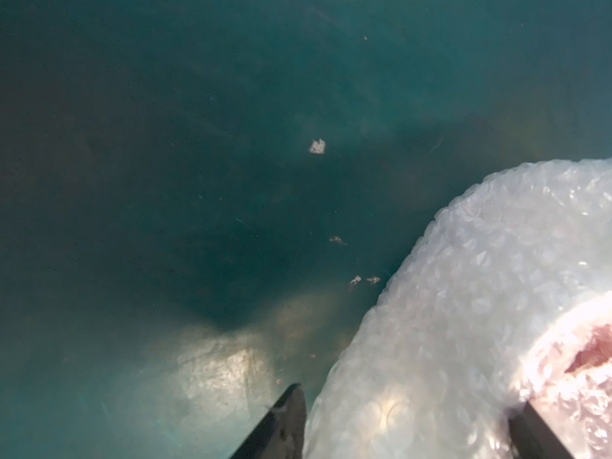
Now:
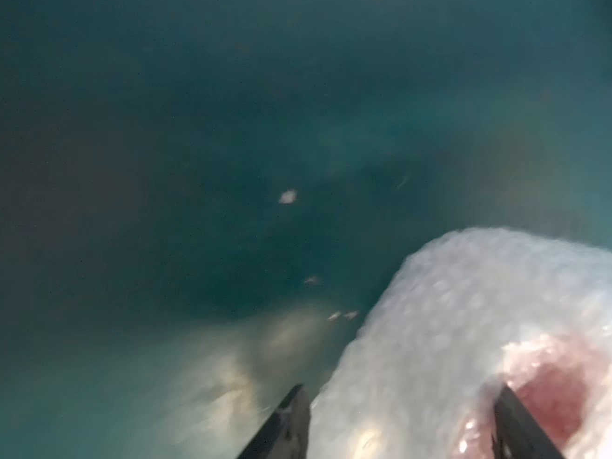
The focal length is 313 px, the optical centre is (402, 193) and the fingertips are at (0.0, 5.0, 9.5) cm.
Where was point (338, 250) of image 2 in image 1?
[364, 210]
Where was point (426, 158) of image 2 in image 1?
[460, 122]
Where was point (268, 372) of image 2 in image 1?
[283, 335]
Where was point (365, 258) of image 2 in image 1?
[391, 222]
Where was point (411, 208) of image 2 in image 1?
[441, 173]
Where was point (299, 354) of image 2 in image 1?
[317, 317]
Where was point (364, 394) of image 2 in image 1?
[388, 360]
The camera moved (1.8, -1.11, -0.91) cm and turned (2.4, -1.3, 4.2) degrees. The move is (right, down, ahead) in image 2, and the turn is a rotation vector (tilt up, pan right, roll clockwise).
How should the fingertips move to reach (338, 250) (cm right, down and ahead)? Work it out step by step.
In image 1: (364, 210)
Lens distortion: small
Without the rotation = (364, 210) rotated by (-2.4, 1.3, -4.2) degrees = (373, 226)
Shift in x = 373 - 338 = 35 px
Pixels from centre = 373 - 402 = -29 px
Depth = (focal length · move right - pixels from centre · move ahead) / shift = (313 · 1.8 - (-29) · (-0.91)) / 35 = (563.4 - 26.39) / 35 = 537.01 / 35 = 15.3 cm
Right of the camera ≈ -3.1 cm
Down from the camera ≈ 2.6 cm
Offset = (right, down, depth) - fingertips = (-3.1, 2.6, 15.3) - (0.0, 5.0, 9.5) = (-3.1, -2.4, 5.8) cm
Between the fingers? no
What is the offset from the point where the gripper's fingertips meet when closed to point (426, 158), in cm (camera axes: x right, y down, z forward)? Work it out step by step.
In image 1: (460, 122)
Lens distortion: small
Without the rotation = (460, 122) rotated by (-2.4, 1.3, -4.2) degrees = (462, 131)
Shift in x = 462 - 426 = 36 px
Pixels from centre = 462 - 402 = 60 px
Depth = (focal length · move right - pixels from centre · move ahead) / shift = (313 · 1.8 - 60 · (-0.91)) / 36 = (563.4 - (-54.6)) / 36 = 618 / 36 = 17.2 cm
Right of the camera = (x - centre x) · depth / focal length = (426 - 402) · 17.2 / 313 = 1.3 cm
Down from the camera = (y - centre y) · depth / focal length = (158 - 193) · 17.2 / 313 = -1.9 cm
Offset = (right, down, depth) - fingertips = (1.3, -1.9, 17.2) - (0.0, 5.0, 9.5) = (1.3, -6.9, 7.7) cm
Between the fingers? no
